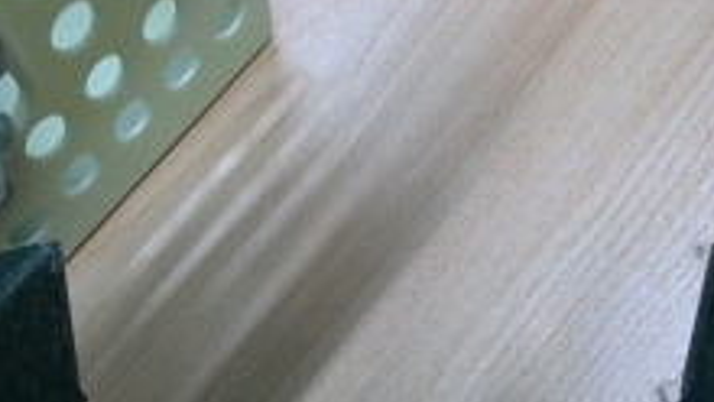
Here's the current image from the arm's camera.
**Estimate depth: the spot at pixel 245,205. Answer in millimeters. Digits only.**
159

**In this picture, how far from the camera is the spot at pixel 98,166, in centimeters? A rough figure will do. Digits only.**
14

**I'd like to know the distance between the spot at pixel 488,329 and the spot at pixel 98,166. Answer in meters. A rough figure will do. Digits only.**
0.09

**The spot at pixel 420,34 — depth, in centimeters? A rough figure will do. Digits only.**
18

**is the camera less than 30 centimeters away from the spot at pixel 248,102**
Yes.

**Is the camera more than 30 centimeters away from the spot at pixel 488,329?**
No.

